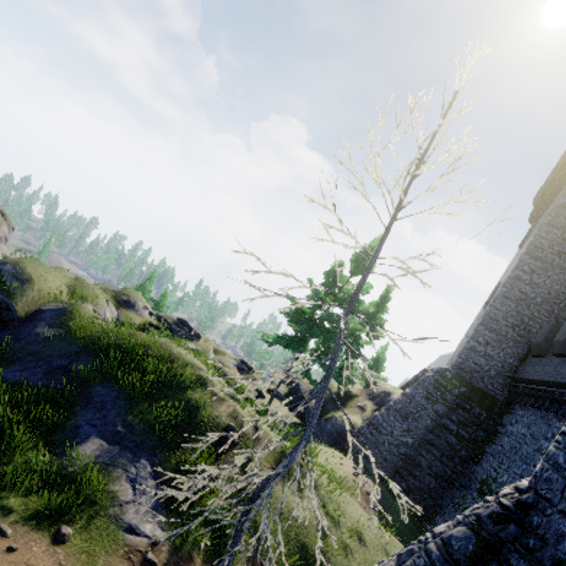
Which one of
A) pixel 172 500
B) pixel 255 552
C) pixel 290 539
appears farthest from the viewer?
pixel 290 539

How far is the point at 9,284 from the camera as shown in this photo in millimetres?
16553

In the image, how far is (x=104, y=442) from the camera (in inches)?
409

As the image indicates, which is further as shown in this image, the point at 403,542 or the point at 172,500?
the point at 403,542

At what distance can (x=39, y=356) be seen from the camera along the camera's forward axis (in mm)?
13737

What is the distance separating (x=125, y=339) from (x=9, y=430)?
6.00 metres

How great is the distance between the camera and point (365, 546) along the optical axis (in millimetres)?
14821

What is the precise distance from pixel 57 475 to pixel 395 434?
22499 millimetres

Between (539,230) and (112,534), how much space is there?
29707 mm

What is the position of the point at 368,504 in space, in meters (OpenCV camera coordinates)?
(3.56, 9.77, 21.00)

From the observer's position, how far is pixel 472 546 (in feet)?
31.2

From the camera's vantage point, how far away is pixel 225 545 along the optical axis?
9691mm

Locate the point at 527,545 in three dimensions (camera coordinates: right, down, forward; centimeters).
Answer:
(417, 460, 878)

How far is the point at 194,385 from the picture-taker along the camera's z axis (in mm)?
13387

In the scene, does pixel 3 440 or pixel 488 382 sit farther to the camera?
pixel 488 382

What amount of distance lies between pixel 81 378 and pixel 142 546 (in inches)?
228

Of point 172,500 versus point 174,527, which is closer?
point 174,527

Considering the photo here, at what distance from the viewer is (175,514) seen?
9.37 m

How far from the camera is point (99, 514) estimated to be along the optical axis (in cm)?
852

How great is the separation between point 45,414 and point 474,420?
24.7 metres

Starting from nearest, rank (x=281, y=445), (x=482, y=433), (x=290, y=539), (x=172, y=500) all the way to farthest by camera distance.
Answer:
(x=172, y=500), (x=290, y=539), (x=281, y=445), (x=482, y=433)

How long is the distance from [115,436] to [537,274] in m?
27.0

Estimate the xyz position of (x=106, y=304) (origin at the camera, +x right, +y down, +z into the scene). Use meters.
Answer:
(-9.34, 1.16, 23.10)
